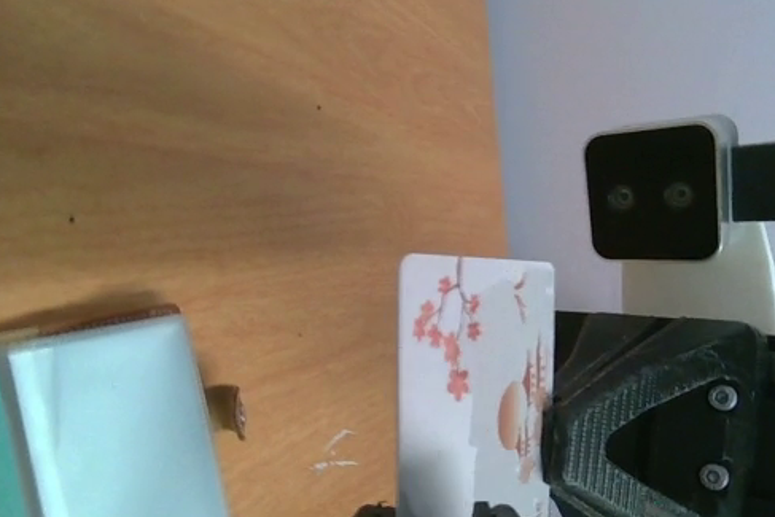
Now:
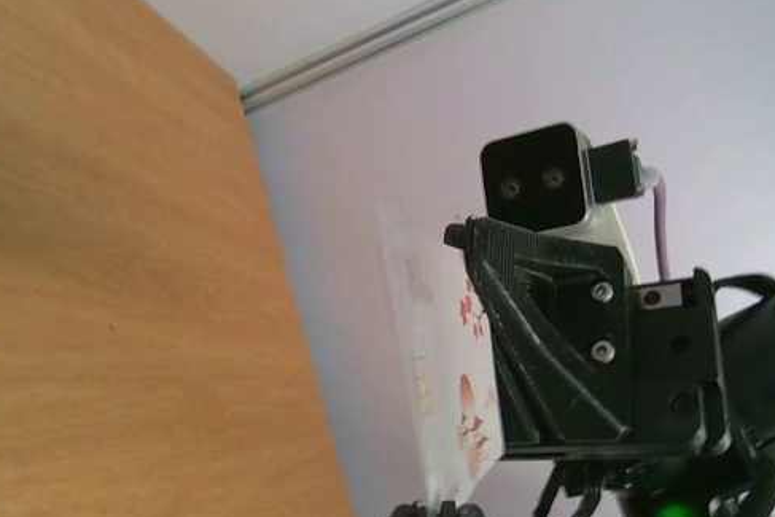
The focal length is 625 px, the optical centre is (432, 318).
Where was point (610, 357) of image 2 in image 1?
moved
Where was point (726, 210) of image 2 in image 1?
out of view
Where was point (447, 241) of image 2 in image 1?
moved
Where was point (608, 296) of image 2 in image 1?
moved
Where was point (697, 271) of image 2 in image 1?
moved
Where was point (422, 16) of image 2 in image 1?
out of view
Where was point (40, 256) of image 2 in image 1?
out of view
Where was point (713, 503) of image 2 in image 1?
moved
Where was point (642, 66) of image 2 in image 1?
out of view
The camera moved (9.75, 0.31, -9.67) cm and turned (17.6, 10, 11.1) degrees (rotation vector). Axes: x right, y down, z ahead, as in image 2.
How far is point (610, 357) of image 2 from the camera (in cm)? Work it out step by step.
Match in image 1: it moved, so can't triangulate
Estimated depth ≈ 19.2 cm
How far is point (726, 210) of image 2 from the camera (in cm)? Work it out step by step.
Match in image 1: out of view, so can't triangulate
Estimated depth ≈ 74.5 cm
